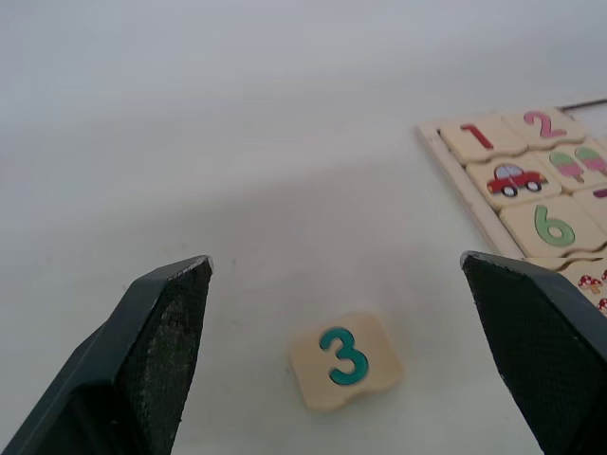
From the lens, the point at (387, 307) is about 13.8 centimeters away.
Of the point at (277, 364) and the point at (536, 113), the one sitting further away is the point at (536, 113).
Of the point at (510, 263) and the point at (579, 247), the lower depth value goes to the point at (510, 263).
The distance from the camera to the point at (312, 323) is 13.5 centimeters.
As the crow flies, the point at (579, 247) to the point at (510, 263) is 8.8 centimeters.
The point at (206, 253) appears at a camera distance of 15.3 centimeters.
